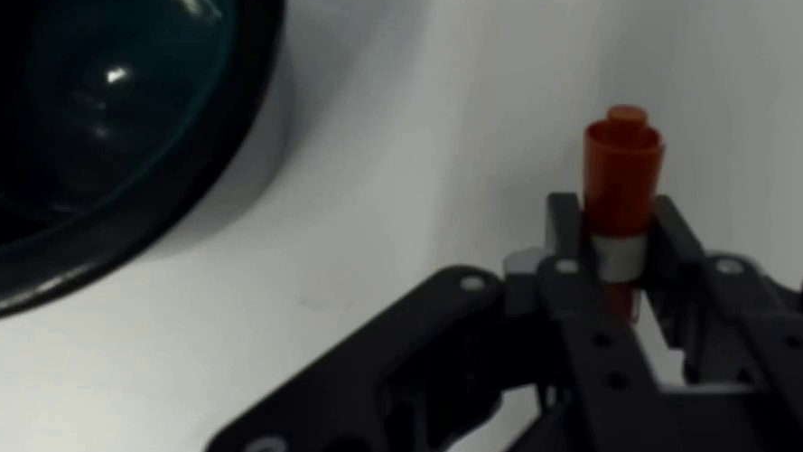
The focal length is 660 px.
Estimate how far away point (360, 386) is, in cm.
9.3
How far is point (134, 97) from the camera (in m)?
0.182
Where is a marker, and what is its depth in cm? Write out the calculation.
Location: (623, 174)
Edge pixels: (584, 210), (651, 210)
Size in the image = 651 - 584 = 67 px
True size ≈ 1.5 cm
Distance = focal length * true size / size in the image = 660 * 1.5 / 67 = 14.8 cm
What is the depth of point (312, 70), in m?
0.205
